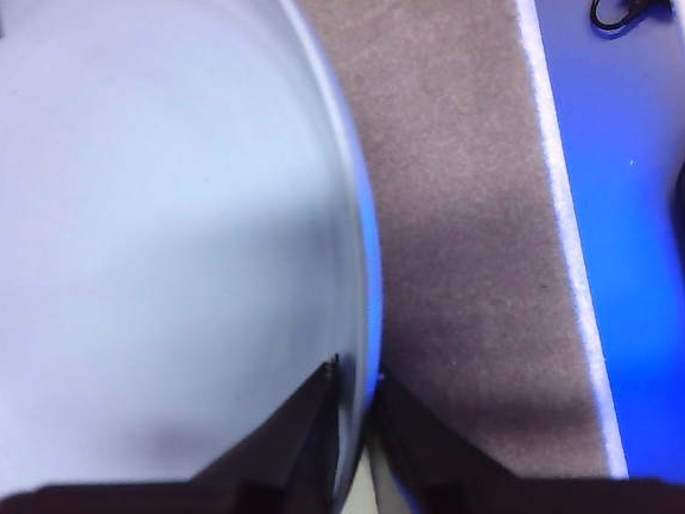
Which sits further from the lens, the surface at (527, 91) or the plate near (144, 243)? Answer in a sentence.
Of the two, the plate near (144, 243) and the surface at (527, 91), the farther is the surface at (527, 91).
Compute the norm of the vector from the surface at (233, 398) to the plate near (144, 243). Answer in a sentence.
Taking depth into account, the surface at (233, 398) and the plate near (144, 243) are 6.0 centimetres apart.
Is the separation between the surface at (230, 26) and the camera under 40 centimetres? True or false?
true
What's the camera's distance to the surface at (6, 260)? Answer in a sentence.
The z-distance from the camera to the surface at (6, 260) is 20.0 centimetres.
